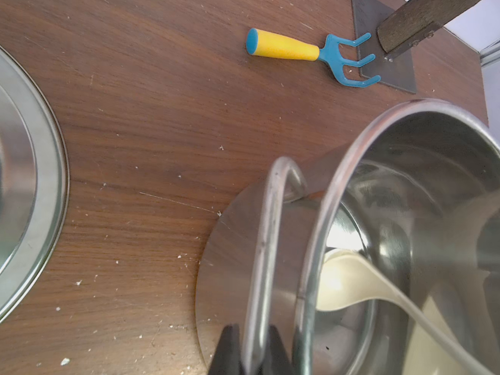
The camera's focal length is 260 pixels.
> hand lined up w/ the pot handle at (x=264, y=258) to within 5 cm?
Yes.
